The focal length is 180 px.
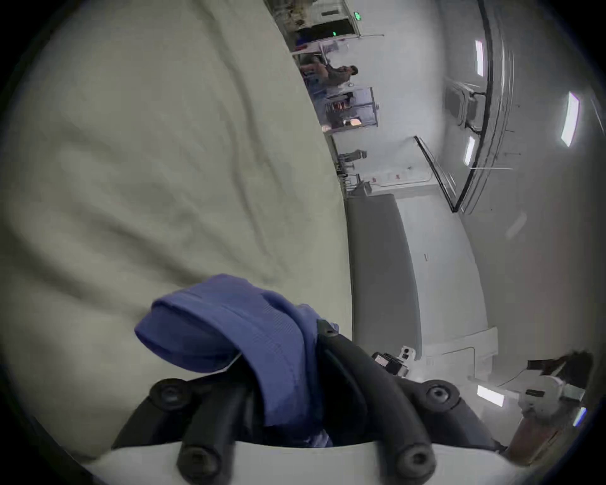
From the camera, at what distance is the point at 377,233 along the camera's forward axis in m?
1.437

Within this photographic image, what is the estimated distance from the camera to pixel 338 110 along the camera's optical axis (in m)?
5.679

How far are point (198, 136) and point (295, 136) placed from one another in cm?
45.5

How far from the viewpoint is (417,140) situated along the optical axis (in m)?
5.867

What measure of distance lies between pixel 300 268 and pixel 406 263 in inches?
42.92

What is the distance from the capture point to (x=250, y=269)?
0.268m

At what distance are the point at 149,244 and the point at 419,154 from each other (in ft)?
31.162

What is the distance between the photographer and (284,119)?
1.552 feet

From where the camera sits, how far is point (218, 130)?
0.211 metres

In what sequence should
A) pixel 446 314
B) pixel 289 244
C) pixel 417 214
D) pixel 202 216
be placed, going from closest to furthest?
pixel 202 216
pixel 289 244
pixel 446 314
pixel 417 214

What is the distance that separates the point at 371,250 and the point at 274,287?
1.212 m

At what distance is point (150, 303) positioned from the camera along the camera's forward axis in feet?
0.380

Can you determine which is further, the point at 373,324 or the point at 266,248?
the point at 373,324

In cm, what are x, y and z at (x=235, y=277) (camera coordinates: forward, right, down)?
(22.4, -8.9, 4.5)

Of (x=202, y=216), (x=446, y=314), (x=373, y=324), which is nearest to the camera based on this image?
(x=202, y=216)

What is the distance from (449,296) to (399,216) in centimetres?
642.5

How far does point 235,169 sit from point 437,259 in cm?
782.6

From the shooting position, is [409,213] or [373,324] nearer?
[373,324]

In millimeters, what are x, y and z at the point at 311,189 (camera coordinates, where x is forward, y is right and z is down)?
(649, 29, -198)

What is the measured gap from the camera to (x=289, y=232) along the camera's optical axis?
42.6cm

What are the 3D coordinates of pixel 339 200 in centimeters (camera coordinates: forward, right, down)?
(138.9, 28.6, -33.5)

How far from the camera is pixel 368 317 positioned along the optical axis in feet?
3.701
